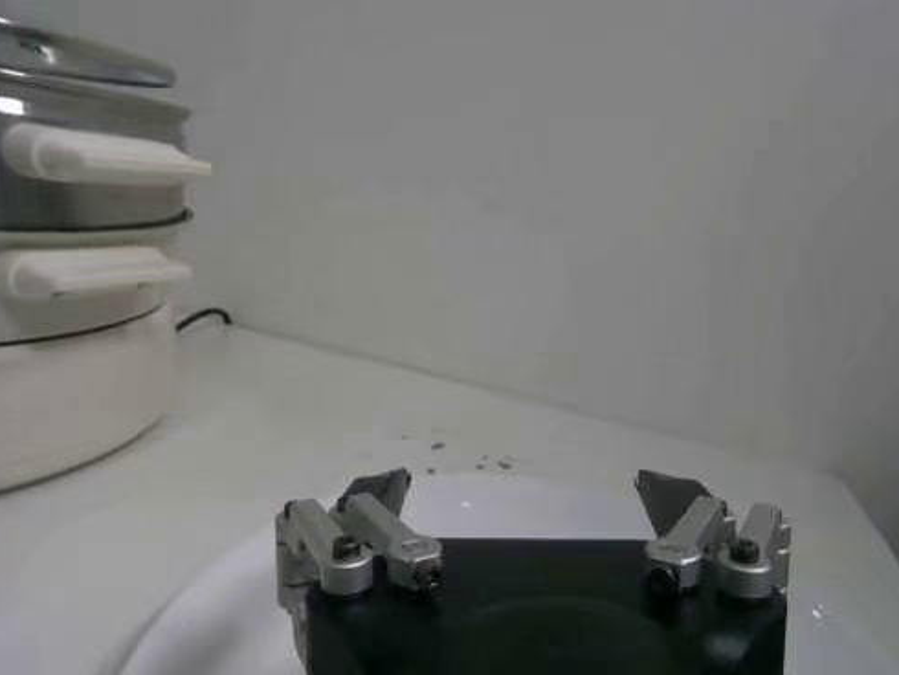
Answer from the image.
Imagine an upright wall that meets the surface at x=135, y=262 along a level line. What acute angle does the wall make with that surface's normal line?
Roughly 23°

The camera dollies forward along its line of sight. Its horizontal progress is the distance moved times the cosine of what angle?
Roughly 16°

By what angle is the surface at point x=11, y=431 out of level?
Roughly 89°

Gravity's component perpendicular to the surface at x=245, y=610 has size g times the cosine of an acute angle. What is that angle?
Roughly 18°

